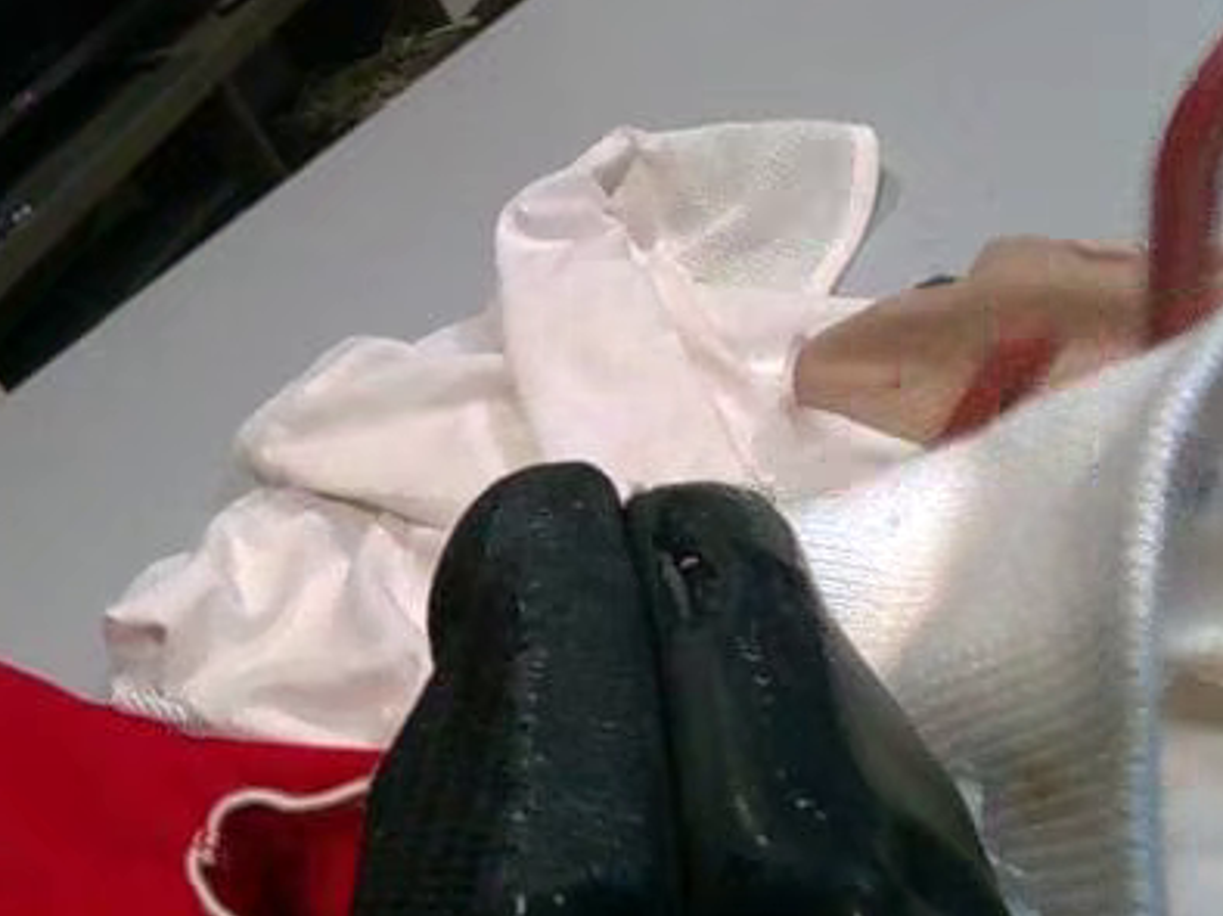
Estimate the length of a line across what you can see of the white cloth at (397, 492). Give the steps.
Actual size ≈ 26.7 cm
Opposite edges: (110, 650), (859, 241)
Size in pixels = √((859 - 110)² + (650 - 241)²) = 853 px
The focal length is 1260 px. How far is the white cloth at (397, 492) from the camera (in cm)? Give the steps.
Depth = focal length × actual size / size in pixels = 1260 × 26.7 / 853 = 39.4 cm
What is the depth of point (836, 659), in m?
0.071
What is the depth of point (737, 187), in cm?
43.6
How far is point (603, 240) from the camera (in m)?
0.429
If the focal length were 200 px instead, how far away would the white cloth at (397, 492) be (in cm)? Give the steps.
Depth = focal length × actual size / size in pixels = 200 × 26.7 / 853 = 6.3 cm
